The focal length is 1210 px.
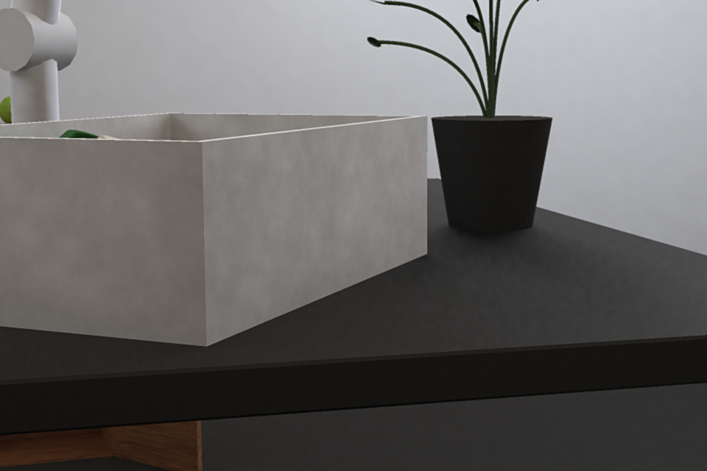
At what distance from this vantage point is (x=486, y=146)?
1.170 m

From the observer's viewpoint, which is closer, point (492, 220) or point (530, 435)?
point (492, 220)

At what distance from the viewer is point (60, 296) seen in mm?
746

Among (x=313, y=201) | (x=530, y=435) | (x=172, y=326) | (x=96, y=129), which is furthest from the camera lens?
(x=530, y=435)

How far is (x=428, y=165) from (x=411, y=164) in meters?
3.353

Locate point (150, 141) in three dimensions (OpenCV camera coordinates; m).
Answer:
(-0.119, -0.055, 0.706)

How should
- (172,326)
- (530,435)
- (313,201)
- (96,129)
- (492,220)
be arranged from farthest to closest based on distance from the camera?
(530,435), (492,220), (96,129), (313,201), (172,326)

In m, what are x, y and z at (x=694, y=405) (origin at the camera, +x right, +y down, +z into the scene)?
(0.958, 0.480, 3.395)

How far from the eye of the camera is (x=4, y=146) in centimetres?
74.8

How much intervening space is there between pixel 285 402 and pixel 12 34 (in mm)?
873

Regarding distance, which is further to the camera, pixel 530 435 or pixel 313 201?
pixel 530 435

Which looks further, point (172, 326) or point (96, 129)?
point (96, 129)

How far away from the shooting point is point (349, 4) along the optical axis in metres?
4.181

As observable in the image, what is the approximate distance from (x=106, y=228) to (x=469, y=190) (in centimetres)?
53.5

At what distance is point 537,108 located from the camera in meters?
4.446

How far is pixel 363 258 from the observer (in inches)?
36.29

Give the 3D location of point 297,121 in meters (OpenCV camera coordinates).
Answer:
(-0.050, -0.102, 1.079)

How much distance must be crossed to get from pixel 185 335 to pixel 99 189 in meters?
0.102

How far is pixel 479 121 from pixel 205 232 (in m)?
0.519

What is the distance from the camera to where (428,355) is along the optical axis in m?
0.689

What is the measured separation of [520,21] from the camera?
4.380m

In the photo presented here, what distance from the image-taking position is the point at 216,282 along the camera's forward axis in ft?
2.346

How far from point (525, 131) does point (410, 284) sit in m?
0.324
